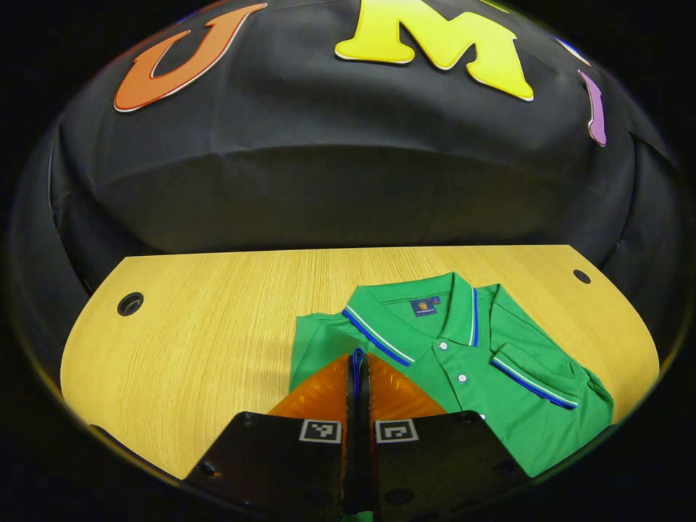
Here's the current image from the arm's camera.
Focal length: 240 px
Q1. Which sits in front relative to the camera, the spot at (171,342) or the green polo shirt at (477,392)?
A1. the green polo shirt at (477,392)

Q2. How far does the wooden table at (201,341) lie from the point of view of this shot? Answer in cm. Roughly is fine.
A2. 19 cm

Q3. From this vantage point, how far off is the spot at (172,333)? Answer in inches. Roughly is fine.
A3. 8 in

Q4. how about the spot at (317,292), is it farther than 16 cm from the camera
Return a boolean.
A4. true

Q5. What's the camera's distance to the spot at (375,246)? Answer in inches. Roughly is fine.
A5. 14 in

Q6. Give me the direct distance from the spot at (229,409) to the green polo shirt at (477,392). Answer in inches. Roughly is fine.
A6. 8 in

